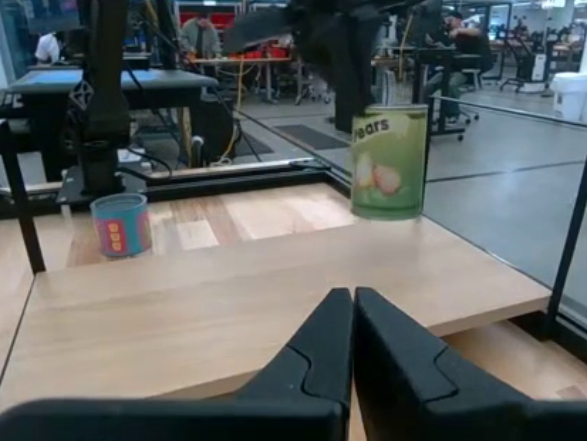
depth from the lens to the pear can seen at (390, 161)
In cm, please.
42.2
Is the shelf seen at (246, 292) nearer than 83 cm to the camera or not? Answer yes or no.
Yes
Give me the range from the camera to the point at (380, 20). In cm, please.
38.1
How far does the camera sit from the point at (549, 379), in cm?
33.2
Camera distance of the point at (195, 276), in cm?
39.6
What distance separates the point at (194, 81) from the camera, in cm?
127.5
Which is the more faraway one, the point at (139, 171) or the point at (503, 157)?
point at (503, 157)
